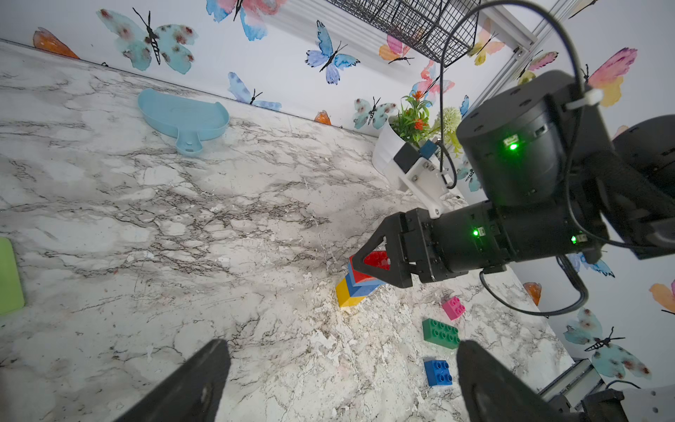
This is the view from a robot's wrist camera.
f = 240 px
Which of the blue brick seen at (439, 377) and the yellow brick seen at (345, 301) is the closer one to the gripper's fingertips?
yellow brick
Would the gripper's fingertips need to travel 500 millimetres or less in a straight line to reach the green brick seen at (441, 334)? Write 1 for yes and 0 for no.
1
